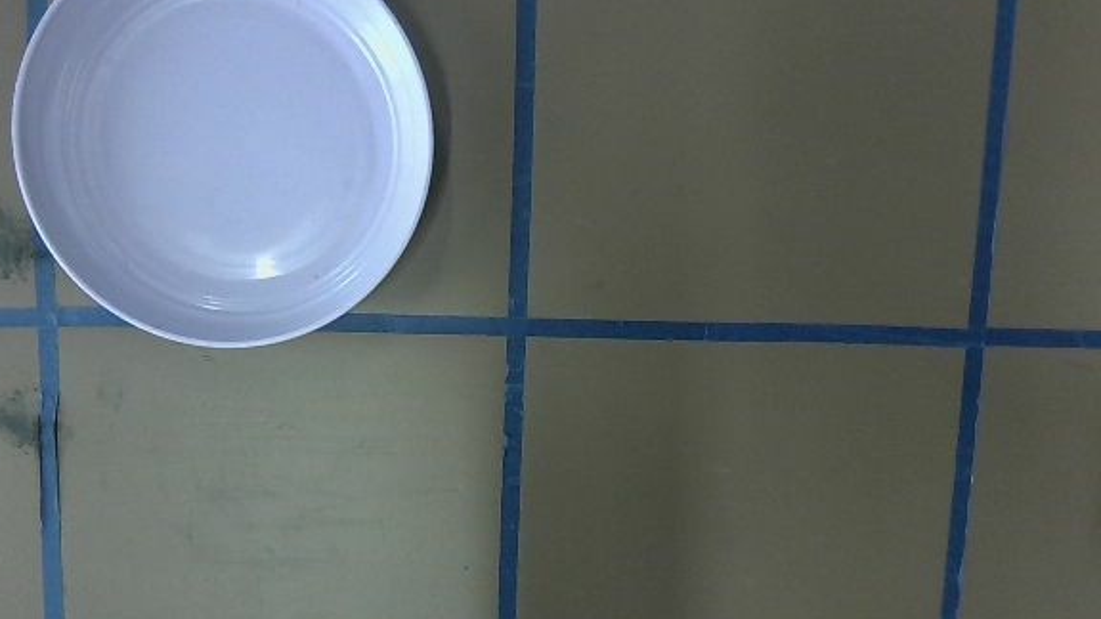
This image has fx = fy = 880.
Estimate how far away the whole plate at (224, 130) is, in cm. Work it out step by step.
Actual size ≈ 19.7 cm
Edge pixels: (12, 133), (431, 133)
Size in pixels = 431 - 12 = 419 px
Distance = focal length × actual size / size in pixels = 880 × 19.7 / 419 = 41.4 cm
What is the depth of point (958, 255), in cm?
45.4
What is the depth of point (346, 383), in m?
0.456
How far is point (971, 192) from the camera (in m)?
0.451
